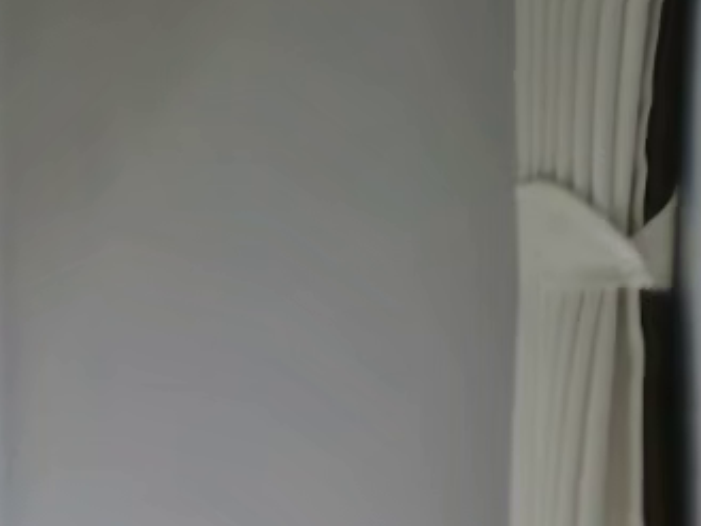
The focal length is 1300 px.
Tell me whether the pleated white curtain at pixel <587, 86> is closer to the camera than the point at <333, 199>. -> yes
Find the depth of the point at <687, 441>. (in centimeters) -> 117.8 centimeters
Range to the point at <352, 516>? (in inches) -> 57.3 inches
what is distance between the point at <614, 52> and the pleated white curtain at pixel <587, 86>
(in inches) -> 1.7 inches
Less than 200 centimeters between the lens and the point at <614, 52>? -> yes
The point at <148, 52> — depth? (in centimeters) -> 143.4 centimeters
